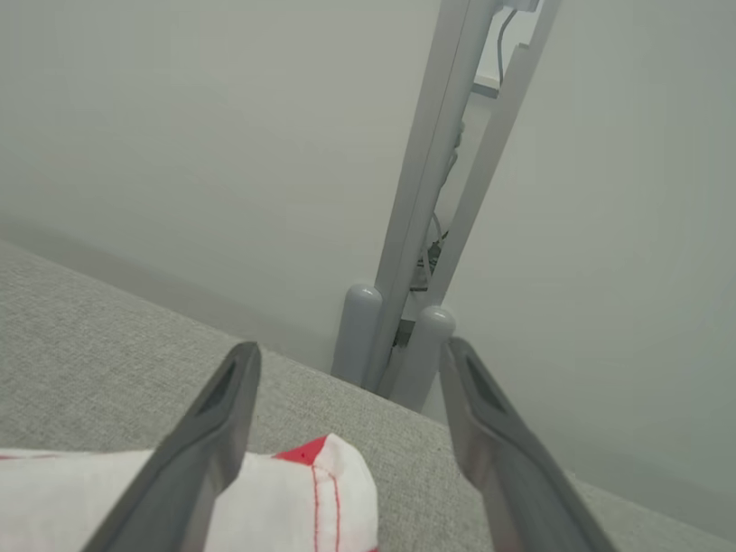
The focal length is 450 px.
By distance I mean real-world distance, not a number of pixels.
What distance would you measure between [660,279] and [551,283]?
79mm

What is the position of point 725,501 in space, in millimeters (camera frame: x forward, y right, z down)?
(414, 342, 215)

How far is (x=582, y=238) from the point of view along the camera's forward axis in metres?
0.367

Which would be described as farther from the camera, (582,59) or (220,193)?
(220,193)

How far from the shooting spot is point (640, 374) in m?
0.396

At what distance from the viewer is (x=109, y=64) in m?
0.461

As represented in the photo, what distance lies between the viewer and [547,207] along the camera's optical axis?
0.367 meters

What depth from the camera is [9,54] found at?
1.600 feet

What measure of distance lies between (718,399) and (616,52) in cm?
29.1

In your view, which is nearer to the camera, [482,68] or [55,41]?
[482,68]

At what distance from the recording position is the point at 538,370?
1.440 ft

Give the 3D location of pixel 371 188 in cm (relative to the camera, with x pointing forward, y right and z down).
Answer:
(41.3, 0.2, -7.9)

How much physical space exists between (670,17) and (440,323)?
27.9cm

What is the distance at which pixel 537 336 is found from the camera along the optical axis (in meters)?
0.422

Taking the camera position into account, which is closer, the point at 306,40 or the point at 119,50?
the point at 306,40

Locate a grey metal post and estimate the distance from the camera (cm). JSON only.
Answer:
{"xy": [435, 178], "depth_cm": 38.7}

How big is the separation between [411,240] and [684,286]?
21.8cm

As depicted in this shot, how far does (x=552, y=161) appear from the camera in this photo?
35.0 cm
